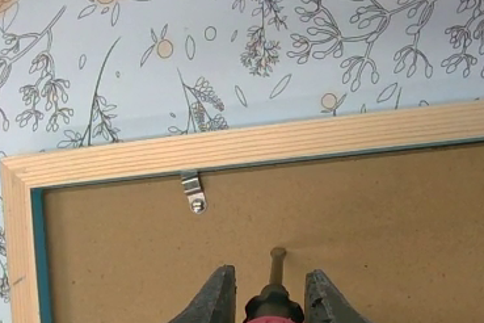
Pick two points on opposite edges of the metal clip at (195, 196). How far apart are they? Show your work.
Real span: about 1.8 cm
Edge pixels: (187, 172), (200, 212)
Span in pixels = sqrt((200 - 187)^2 + (212 - 172)^2) = 42 px
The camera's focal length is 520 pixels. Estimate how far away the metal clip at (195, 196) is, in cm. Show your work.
Distance = focal length * real span / span in pixels = 520 * 1.8 / 42 = 22.3 cm
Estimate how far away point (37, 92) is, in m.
0.249
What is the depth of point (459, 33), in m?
0.221
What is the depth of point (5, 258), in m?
0.250
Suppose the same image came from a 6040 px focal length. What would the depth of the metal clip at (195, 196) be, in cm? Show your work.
Distance = focal length * real span / span in pixels = 6040 * 1.8 / 42 = 258.9 cm
